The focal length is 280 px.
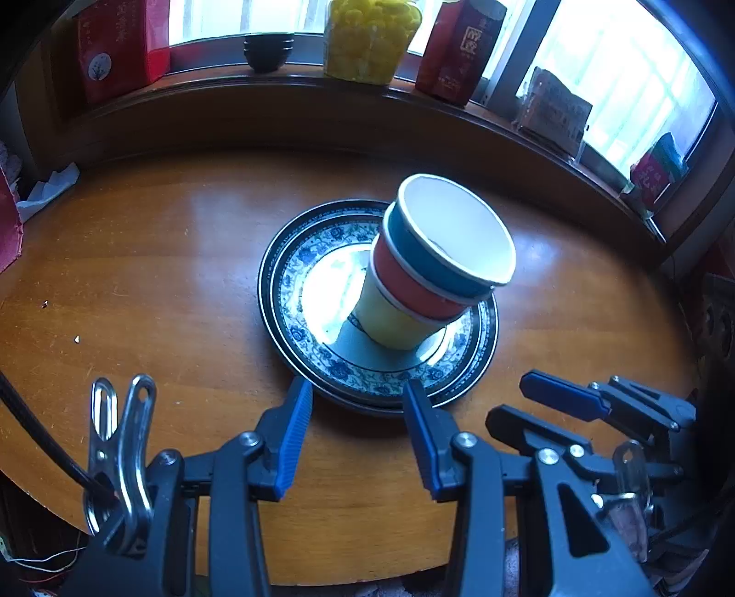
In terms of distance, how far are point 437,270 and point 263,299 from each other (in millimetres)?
104

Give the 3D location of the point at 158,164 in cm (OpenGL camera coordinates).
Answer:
(-23.6, 17.2, -24.0)

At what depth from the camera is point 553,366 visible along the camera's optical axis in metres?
0.22

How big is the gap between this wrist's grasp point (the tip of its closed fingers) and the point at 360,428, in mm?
45

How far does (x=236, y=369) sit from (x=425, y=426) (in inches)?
4.79

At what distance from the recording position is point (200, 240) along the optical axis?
205 millimetres

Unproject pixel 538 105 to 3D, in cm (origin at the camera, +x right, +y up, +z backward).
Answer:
(26.9, 30.2, -27.0)

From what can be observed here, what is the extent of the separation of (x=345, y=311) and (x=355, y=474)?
0.10m

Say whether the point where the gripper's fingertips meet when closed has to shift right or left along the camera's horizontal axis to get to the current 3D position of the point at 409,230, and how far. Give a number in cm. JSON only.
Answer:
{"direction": "right", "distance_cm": 2.0}

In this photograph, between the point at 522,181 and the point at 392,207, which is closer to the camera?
the point at 392,207

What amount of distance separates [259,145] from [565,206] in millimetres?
498

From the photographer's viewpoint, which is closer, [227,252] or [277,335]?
[277,335]

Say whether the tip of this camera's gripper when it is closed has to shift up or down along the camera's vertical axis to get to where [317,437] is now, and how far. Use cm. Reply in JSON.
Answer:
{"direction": "down", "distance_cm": 3.9}

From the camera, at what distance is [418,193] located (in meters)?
0.12

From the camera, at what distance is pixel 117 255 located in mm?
180

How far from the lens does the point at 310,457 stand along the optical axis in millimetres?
144

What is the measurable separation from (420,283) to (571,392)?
0.13 metres

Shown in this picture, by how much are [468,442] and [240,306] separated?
6.41 inches

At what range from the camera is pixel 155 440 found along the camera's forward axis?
0.414ft

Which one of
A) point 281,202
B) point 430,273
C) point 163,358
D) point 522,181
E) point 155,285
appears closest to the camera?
point 430,273

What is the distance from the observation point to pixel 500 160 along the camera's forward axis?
1.009 ft

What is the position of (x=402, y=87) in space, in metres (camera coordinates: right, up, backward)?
(0.057, 0.274, -0.267)

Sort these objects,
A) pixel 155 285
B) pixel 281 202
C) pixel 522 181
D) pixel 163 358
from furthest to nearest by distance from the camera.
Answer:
1. pixel 522 181
2. pixel 281 202
3. pixel 155 285
4. pixel 163 358

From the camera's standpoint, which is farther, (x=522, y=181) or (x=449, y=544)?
(x=522, y=181)

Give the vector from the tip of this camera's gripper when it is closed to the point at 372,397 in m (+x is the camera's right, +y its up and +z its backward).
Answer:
(0.009, -0.012, -0.016)

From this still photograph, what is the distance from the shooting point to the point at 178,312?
0.17 meters

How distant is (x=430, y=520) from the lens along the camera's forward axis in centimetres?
13.5
